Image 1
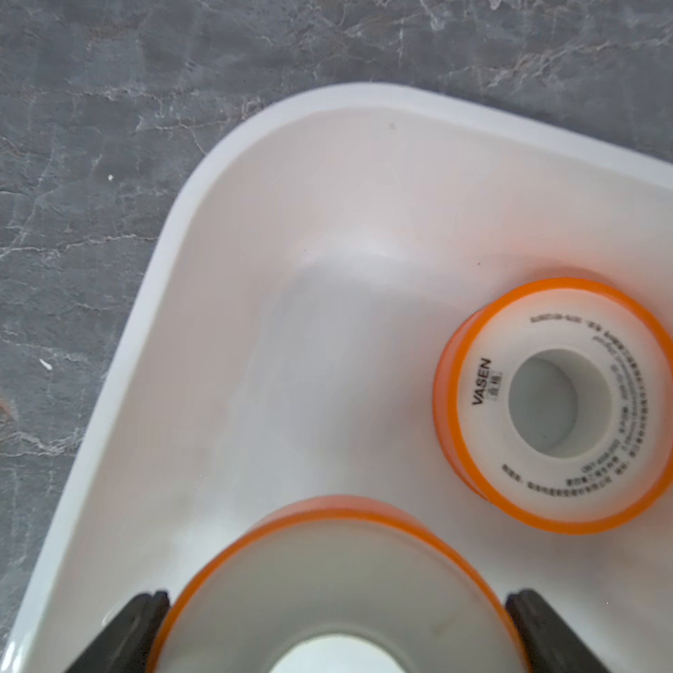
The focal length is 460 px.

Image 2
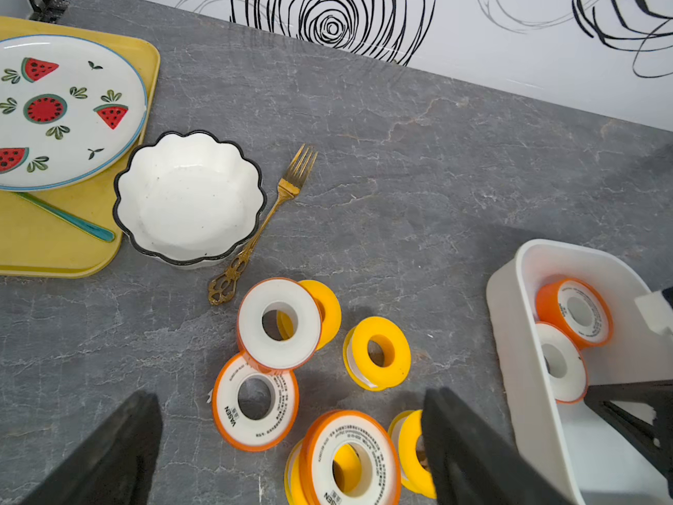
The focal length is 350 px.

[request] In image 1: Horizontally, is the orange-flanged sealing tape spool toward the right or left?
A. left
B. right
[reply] B. right
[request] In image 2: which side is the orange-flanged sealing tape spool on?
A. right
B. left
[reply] A. right
